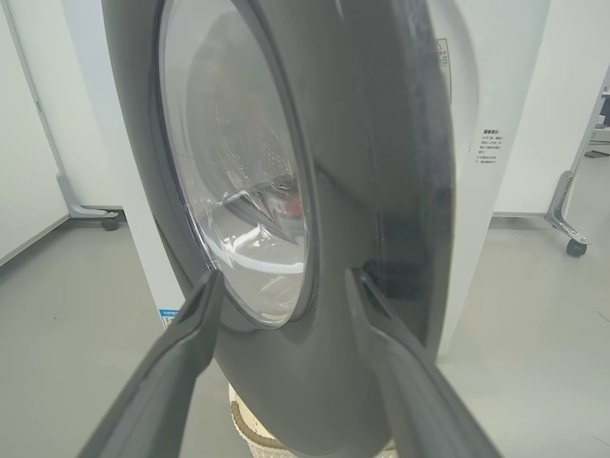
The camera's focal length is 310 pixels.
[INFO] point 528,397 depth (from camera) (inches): 22
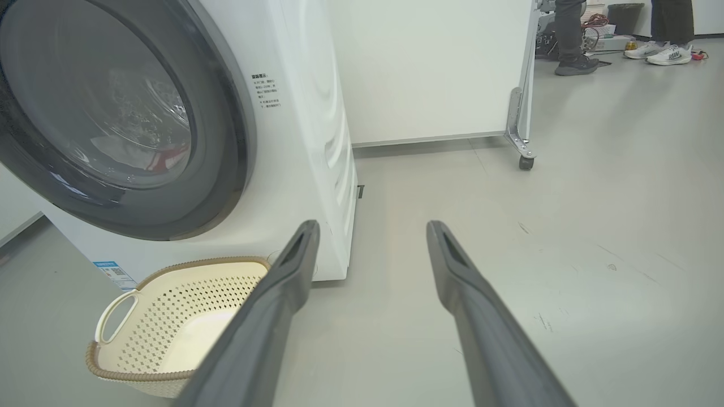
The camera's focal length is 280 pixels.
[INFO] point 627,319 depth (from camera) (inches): 18
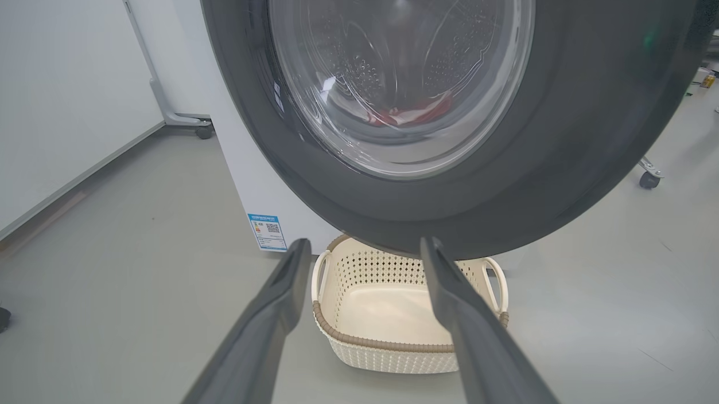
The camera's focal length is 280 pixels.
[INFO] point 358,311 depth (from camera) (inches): 21
